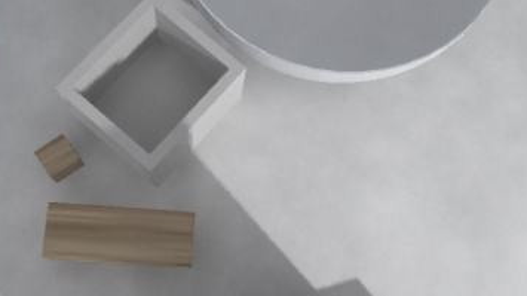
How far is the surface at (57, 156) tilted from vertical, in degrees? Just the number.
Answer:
90
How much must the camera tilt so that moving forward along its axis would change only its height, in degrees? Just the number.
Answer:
17
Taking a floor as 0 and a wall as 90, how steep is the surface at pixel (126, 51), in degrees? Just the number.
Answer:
90
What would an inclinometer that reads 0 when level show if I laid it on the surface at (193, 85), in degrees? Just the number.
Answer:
0
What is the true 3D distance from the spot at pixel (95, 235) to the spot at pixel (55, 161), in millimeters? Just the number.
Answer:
51
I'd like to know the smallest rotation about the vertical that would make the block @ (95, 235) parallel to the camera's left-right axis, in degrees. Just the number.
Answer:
3
